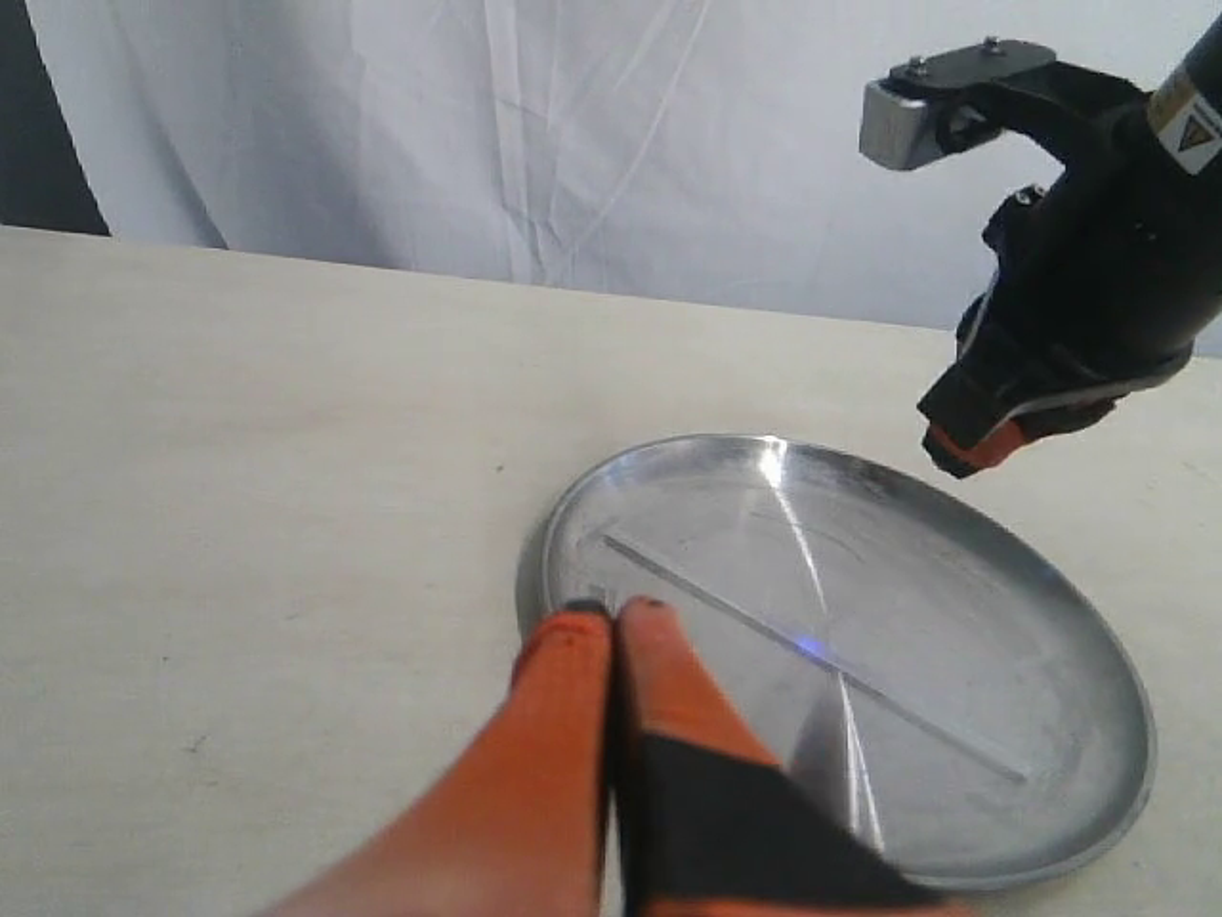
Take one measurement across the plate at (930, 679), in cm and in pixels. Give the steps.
Actual size ≈ 25.5 cm
Edges: (619, 457), (1128, 826)
Apparent size = √((1128 − 619)² + (826 − 457)²) = 629 px
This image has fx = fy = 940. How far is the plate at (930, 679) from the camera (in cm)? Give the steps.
Distance = focal length × actual size / apparent size = 940 × 25.5 / 629 = 38.1 cm
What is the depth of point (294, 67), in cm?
75.1
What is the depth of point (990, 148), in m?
0.83
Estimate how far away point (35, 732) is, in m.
0.31
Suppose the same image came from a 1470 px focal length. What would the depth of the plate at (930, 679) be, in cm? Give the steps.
Distance = focal length × actual size / apparent size = 1470 × 25.5 / 629 = 59.6 cm
